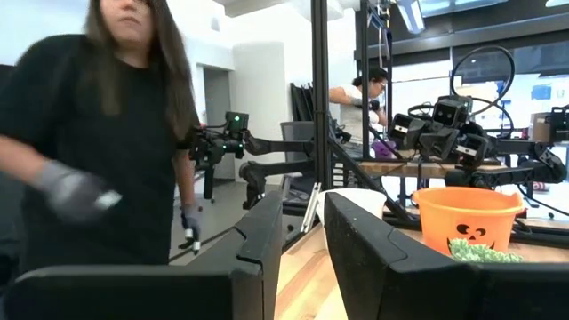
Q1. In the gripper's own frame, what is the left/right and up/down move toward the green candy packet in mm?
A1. 191 mm right; 152 mm down

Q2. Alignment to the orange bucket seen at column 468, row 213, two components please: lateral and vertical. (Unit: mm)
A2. 277 mm right; 181 mm down

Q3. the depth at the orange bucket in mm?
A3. roughly 445 mm

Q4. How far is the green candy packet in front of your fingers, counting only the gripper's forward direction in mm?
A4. roughly 164 mm

